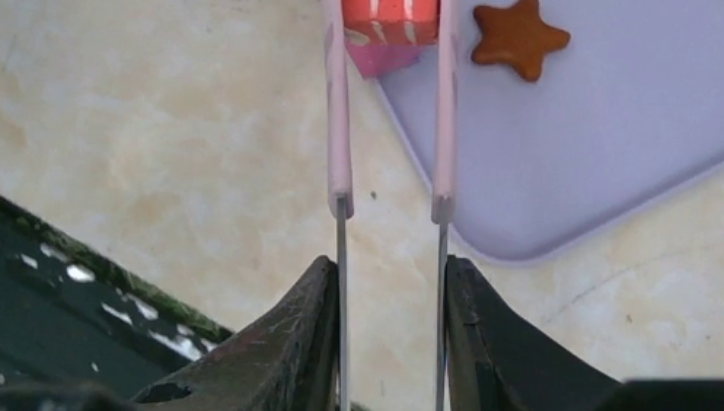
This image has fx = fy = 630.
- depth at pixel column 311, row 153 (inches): 12
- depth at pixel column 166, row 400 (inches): 3
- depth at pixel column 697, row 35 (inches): 12
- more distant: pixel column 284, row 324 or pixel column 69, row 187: pixel column 69, row 187
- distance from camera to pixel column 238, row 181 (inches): 12
